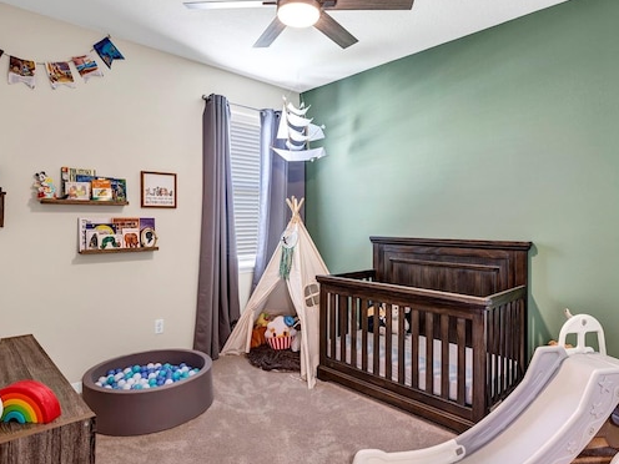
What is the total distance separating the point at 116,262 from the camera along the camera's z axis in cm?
299

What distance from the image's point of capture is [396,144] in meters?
3.37

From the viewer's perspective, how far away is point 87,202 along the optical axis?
2.76 meters

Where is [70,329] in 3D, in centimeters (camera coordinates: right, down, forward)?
(-163, 67, 278)

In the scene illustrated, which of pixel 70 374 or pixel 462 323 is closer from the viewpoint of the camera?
pixel 462 323

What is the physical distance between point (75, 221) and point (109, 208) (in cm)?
23

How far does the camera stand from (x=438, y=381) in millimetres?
2469

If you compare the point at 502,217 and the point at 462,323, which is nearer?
the point at 462,323

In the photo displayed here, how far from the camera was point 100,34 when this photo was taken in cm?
286

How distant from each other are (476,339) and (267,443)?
49.3 inches

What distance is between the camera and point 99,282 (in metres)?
2.91

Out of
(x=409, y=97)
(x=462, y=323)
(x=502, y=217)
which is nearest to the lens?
(x=462, y=323)

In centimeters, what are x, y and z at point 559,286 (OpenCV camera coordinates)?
(159, 34, 250)

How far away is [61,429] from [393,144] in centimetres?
295

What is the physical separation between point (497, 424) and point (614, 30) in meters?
2.30

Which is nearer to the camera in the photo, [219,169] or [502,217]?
[502,217]

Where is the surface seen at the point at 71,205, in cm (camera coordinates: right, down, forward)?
(-163, -19, 276)

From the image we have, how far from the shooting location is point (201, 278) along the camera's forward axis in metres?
3.40

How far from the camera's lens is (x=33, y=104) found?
102 inches

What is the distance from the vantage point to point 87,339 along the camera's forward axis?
286 cm

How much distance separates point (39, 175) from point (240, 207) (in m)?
1.64

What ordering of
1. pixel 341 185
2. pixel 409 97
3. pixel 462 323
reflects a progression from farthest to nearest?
pixel 341 185
pixel 409 97
pixel 462 323

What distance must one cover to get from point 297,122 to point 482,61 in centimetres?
149
